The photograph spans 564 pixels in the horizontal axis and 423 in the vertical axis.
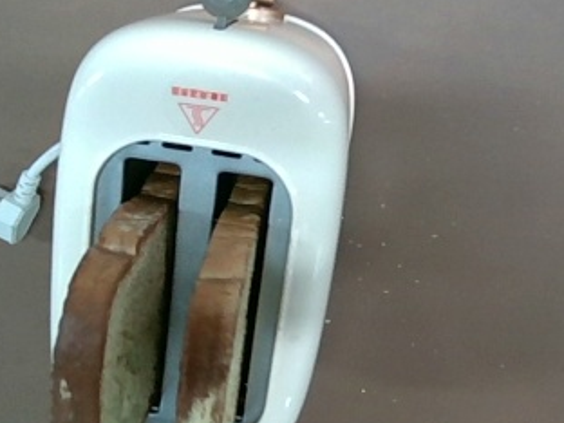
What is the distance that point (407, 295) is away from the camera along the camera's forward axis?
19.79 inches

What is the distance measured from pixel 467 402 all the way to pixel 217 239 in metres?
0.31

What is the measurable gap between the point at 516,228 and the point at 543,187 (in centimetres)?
3.5

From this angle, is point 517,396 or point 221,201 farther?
point 517,396

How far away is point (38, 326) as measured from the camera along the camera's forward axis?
20.92 inches

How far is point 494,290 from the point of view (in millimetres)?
496

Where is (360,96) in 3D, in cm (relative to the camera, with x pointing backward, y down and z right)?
(-46.2, -7.6, 5.3)

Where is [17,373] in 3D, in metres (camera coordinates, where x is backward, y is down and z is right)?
(-0.545, 0.119, -0.193)

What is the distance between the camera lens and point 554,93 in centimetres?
45.0

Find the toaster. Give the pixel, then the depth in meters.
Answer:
[212, 118], 0.308 meters

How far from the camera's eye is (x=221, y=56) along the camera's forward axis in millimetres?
303

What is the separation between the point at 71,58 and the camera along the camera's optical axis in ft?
1.54

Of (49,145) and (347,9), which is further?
(49,145)

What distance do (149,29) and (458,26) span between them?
221 millimetres

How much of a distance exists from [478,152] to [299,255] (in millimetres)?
199

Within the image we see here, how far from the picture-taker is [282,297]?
1.088 feet

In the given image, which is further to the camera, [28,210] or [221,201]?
[28,210]

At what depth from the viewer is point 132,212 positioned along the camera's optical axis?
312 mm
